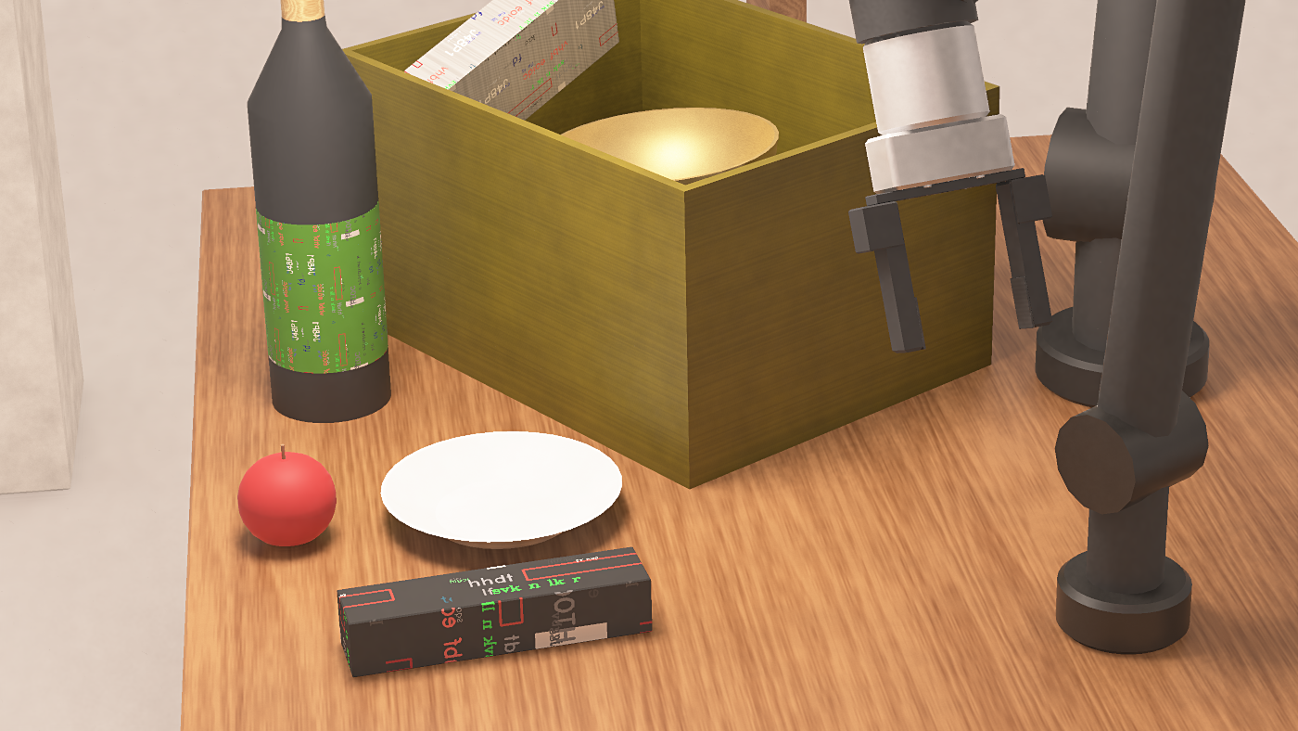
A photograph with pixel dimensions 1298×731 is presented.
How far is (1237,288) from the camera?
7.520 ft

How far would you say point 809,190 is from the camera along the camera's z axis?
1984mm

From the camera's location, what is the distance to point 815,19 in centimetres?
537.9

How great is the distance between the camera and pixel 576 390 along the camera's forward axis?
6.789 feet

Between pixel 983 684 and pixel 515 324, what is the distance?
510 millimetres

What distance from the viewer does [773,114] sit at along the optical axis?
2.270 m

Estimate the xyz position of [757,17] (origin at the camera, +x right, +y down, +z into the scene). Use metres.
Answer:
(0.085, -0.270, 2.251)

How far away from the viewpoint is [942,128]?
5.660 feet

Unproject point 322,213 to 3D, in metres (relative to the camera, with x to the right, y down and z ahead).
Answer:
(-0.230, -0.107, 2.038)

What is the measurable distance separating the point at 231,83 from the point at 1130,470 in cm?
359.3

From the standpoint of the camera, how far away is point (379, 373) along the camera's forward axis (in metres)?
2.114

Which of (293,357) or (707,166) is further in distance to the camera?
(707,166)

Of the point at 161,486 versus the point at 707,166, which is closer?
the point at 707,166

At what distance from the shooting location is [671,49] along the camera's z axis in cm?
234.5

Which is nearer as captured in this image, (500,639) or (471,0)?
(500,639)

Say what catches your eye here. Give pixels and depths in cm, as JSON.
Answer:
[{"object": "box", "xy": [520, 51], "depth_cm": 216.5}]

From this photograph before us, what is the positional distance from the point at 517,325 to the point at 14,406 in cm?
169.7

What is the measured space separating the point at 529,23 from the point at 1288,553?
2.241 ft
